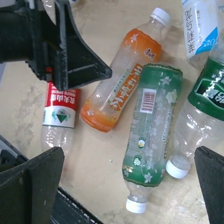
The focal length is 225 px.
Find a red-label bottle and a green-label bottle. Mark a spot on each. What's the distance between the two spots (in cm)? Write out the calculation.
Red-label bottle: pixel (59, 111), depth ≈ 43.7 cm
Green-label bottle: pixel (152, 121), depth ≈ 31.1 cm
Gap in the image plane ≈ 17.1 cm
Depth gap = 43.7 - 31.1 = 12.6 cm
Total distance = √(gap in the image plane² + depth gap²) = √(17.1² + 12.6²) = 21.2 cm
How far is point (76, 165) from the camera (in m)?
0.468
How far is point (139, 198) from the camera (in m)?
0.327
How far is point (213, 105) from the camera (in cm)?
24.6
